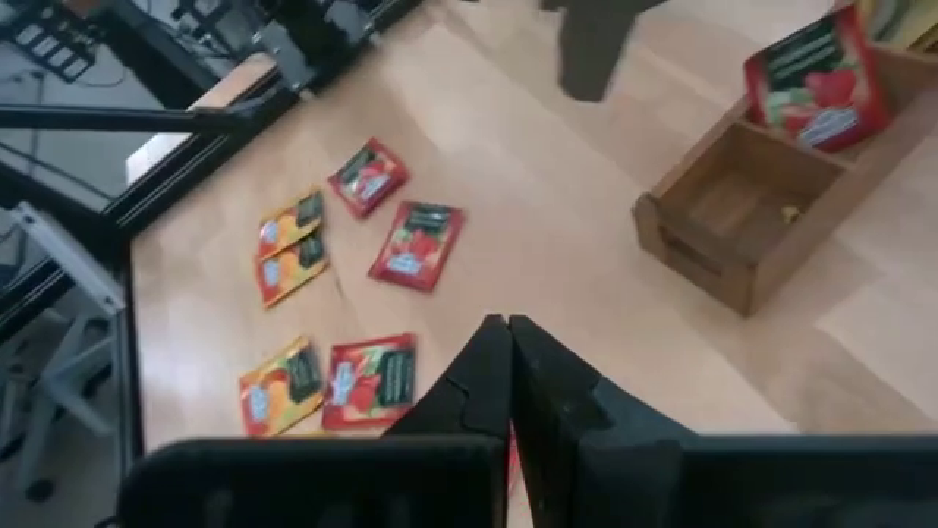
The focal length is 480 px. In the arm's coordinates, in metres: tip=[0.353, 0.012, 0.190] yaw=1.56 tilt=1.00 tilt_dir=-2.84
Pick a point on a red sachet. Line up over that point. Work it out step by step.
Red sachet: pixel (817, 77)
Spot straight below the gripper: (643, 469)
Offset right in the picture ~ 0.138 m
Offset up in the picture ~ 0.187 m
Picture right, in the arm's axes = (cos(yaw), sin(yaw)) = (cos(1.56), sin(1.56)) = (0.011, 1.000)
Picture up, in the arm's axes = (-sin(yaw), cos(yaw)) = (-1.000, 0.011)
Move = offset right * picture right + offset up * picture up = 0.138 * (0.011, 1.000) + 0.187 * (-1.000, 0.011) = (-0.185, 0.140) m
Target = tip + move = (0.353, 0.012) + (-0.185, 0.140) = (0.168, 0.152) m
Distance to move = sqrt((-0.185)**2 + 0.140**2) = 0.232 m
Lined up before moving (within 0.02 m)? 0.232 >= 0.02, so no
